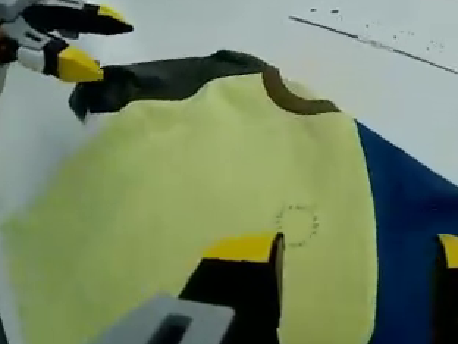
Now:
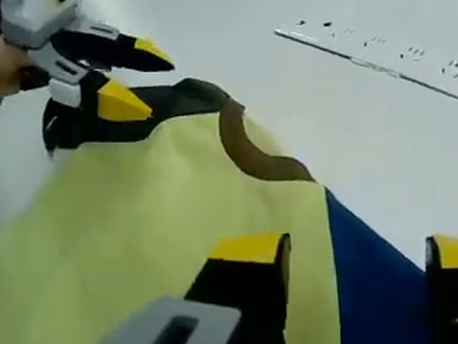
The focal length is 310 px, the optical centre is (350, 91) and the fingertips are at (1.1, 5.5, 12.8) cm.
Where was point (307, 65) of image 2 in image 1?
[322, 42]
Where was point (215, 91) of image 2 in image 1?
[249, 58]
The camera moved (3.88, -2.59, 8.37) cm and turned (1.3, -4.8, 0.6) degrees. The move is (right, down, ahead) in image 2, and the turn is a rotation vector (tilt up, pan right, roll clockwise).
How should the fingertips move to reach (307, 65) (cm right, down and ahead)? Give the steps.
Match in image 1: (322, 42)
Lens distortion: small
Corrected for the turn = (322, 42) rotated by (-1.3, 4.8, -0.6) degrees = (348, 50)
Shift in x = 348 − 307 = 41 px
Pixels from centre = 348 − 350 = -2 px
Depth = (focal length × move right − pixels from centre × move ahead) ÷ shift = (310 × 3.88 − (-2) × 8.37) ÷ 41 = (1202.8 − (-16.74)) ÷ 41 = 1219.54 ÷ 41 = 29.7 cm
Right of the camera = (x − centre x) × depth ÷ focal length = (307 − 350) × 29.7 ÷ 310 = -4.1 cm
Down from the camera = (y − centre y) × depth ÷ focal length = (65 − 91) × 29.7 ÷ 310 = -2.5 cm
Offset = (right, down, depth) − fingertips = (-4.1, -2.5, 29.7) − (1.1, 5.5, 12.8) = (-5.2, -8.0, 16.9) cm
Would closing now pinch that exact spot? no
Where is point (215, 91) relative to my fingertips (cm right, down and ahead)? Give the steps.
Match in image 1: (249, 58)
Lens distortion: too large to triangulate
Estimated depth ≈ 25.3 cm
Right of the camera ≈ -11.8 cm
Down from the camera ≈ 0.0 cm
Offset = (right, down, depth) − fingertips = (-11.8, 0.0, 25.3) − (1.1, 5.5, 12.8) = (-12.9, -5.5, 12.5) cm
Would closing now pinch that exact spot? no
